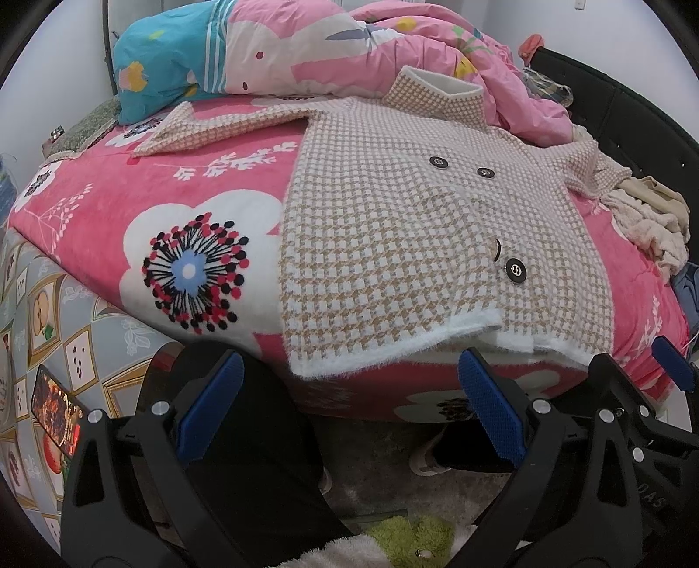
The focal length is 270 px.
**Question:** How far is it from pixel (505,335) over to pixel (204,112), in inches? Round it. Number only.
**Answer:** 29

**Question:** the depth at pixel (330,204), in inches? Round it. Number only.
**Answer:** 10

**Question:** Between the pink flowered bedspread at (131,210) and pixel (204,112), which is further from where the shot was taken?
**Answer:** pixel (204,112)

